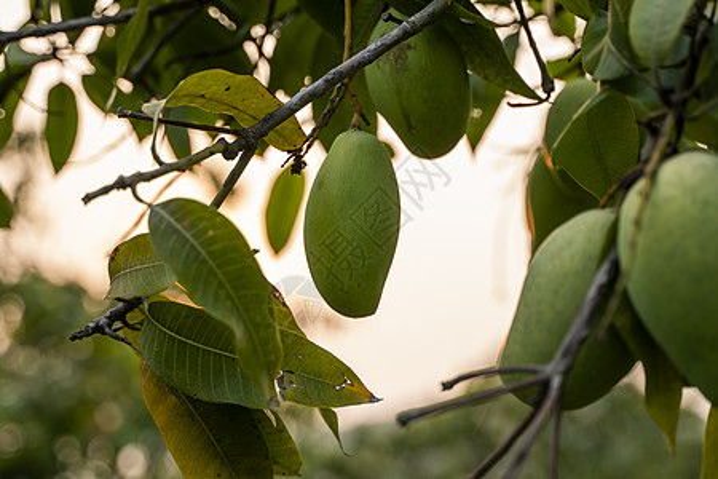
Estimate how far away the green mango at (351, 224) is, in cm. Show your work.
Edges: (363, 131), (341, 315)
Actual size ≈ 9.5 cm
Apparent size = sqrt((363 - 341)^2 + (315 - 131)^2) = 185 px
Focal length ≈ 1540 px
Distance = focal length * actual size / apparent size = 1540 * 9.5 / 185 = 79.1 cm
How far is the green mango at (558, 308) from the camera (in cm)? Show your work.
Edges: (575, 216), (574, 409)
Actual size ≈ 8.2 cm
Apparent size = sqrt((575 - 574)^2 + (409 - 216)^2) = 193 px
Distance = focal length * actual size / apparent size = 1540 * 8.2 / 193 = 65.4 cm
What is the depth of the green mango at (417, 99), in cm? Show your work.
Edges: (389, 51), (455, 146)
Actual size ≈ 6.5 cm
Apparent size = sqrt((455 - 389)^2 + (146 - 51)^2) = 116 px
Distance = focal length * actual size / apparent size = 1540 * 6.5 / 116 = 86.3 cm
